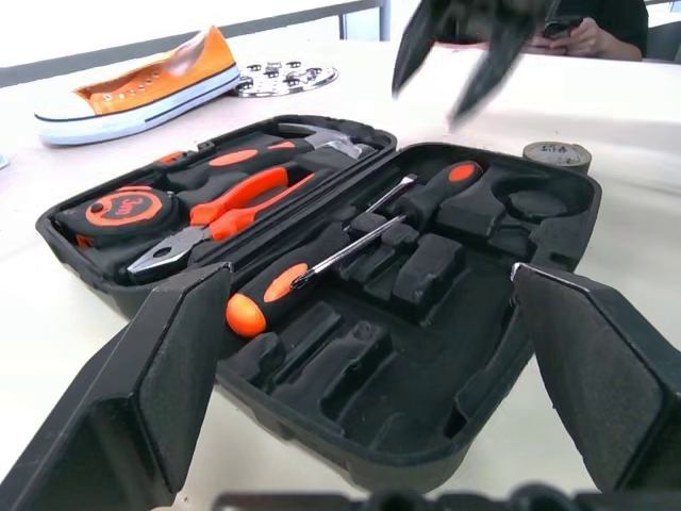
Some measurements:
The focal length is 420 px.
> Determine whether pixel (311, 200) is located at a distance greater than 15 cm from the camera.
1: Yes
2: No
1
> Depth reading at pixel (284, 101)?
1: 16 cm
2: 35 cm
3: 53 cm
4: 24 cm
3
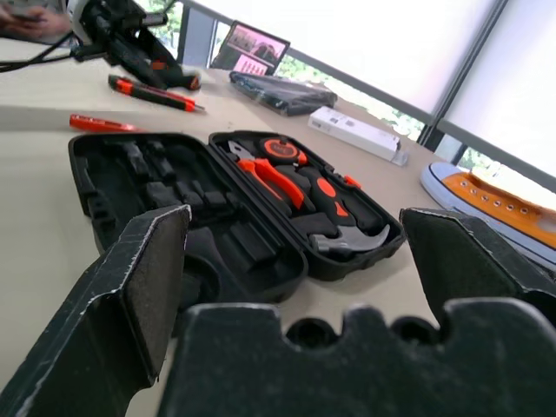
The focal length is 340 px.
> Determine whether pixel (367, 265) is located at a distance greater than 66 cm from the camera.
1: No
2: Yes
1
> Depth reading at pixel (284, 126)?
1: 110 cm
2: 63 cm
2
